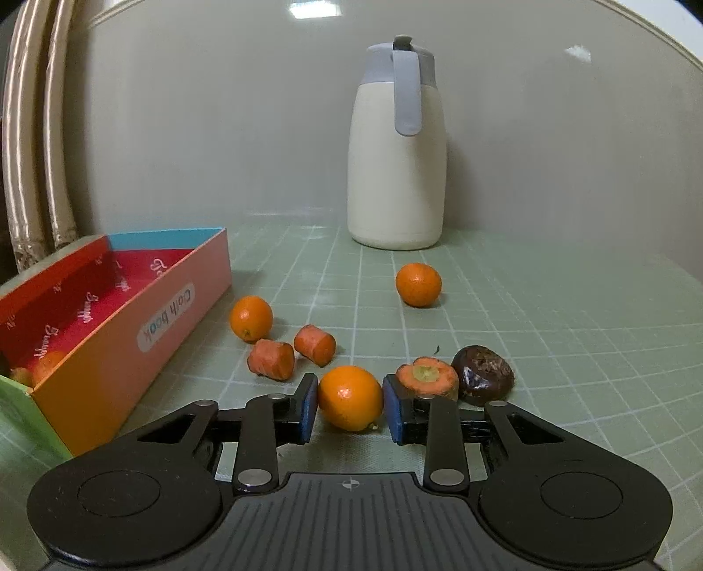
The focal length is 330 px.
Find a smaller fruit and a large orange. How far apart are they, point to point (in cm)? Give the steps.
Smaller fruit: at (252, 316), depth ≈ 21.7 cm
Large orange: at (350, 397), depth ≈ 14.4 cm
Offset across the image ≈ 7.4 cm
Depth offset = 21.7 - 14.4 = 7.3 cm
Distance = √(offset across the image² + depth offset²) = √(7.4² + 7.3²) = 10.4 cm
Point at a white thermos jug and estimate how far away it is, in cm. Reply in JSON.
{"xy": [396, 175], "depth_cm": 35.8}
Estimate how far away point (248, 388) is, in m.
0.184
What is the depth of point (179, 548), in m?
0.034
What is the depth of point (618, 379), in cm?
17.5
